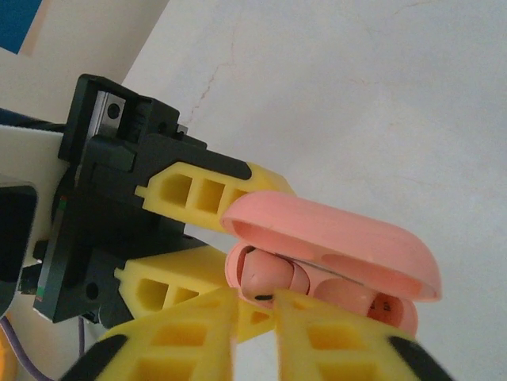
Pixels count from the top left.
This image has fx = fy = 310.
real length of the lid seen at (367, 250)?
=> 0.053 m
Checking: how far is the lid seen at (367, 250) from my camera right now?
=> 0.072 m
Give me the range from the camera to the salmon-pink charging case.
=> 0.082 m
